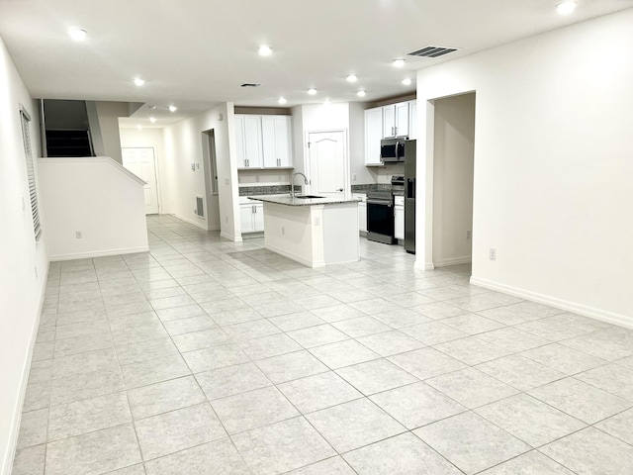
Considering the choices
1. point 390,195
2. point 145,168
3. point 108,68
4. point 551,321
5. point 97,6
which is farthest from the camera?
point 145,168

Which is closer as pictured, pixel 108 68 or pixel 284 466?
pixel 284 466

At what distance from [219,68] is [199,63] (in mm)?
312

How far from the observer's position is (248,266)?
20.6 ft

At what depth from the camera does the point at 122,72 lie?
5164 mm

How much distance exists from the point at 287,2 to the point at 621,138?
2.76m

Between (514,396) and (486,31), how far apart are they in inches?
119

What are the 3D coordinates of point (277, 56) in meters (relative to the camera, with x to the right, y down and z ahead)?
(-0.41, -1.87, 4.69)

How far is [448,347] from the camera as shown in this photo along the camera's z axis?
3.35 meters

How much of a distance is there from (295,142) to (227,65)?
12.9 feet

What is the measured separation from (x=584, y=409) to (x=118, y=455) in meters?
2.46

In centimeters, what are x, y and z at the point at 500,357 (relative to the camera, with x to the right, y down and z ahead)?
(129, 84, 316)

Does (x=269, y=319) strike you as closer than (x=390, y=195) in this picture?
Yes

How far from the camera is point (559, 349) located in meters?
3.26

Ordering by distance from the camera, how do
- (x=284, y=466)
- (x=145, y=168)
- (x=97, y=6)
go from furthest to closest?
(x=145, y=168) → (x=97, y=6) → (x=284, y=466)

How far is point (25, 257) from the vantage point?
3703 mm

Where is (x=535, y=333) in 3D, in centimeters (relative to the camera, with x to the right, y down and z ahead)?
(173, 76, 357)

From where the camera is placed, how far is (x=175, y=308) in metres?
4.52

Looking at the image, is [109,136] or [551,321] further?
[109,136]

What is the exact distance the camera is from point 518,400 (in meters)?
2.59

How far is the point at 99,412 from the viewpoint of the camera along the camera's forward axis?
262cm

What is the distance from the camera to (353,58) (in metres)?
4.88

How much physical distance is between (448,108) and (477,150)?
1069 mm
